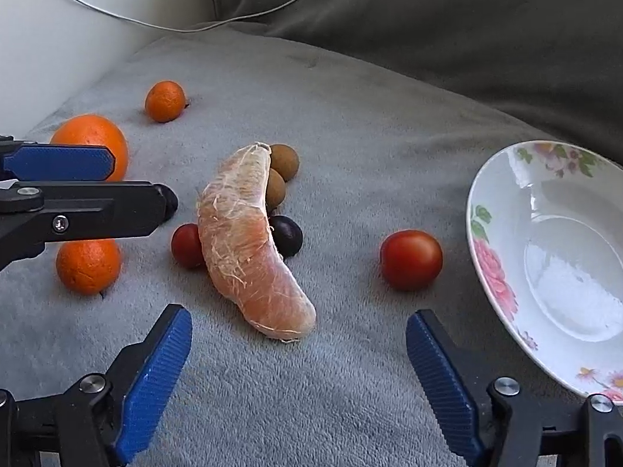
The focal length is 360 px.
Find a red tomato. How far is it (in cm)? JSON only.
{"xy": [412, 257], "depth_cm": 16.7}
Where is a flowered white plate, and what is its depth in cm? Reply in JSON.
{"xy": [581, 264], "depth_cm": 17.1}
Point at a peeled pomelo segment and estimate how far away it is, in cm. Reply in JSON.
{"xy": [249, 273], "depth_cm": 16.8}
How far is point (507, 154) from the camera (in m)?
0.197
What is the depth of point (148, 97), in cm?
28.3
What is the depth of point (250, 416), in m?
0.142
